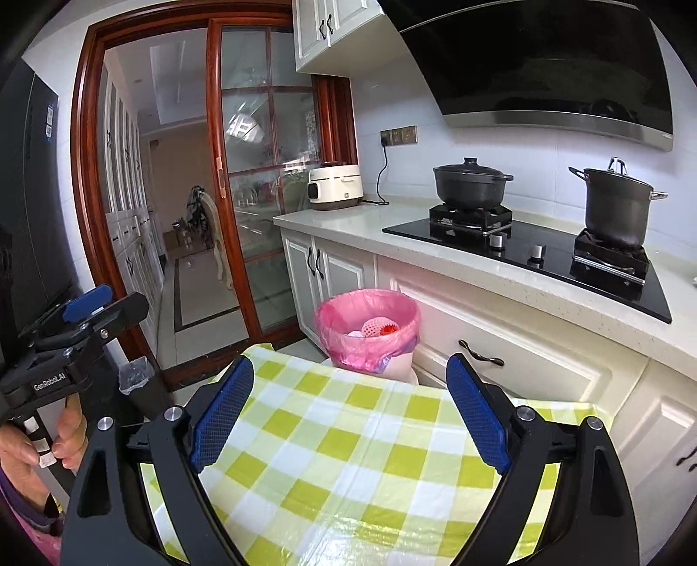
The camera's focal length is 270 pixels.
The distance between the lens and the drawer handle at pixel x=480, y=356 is 53.9 cm.
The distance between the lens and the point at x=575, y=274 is 39.4 cm.
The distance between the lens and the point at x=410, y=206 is 123.3 cm.
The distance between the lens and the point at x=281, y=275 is 165.3 cm.
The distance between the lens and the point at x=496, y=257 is 50.7 cm.
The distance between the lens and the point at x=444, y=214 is 77.3 cm.
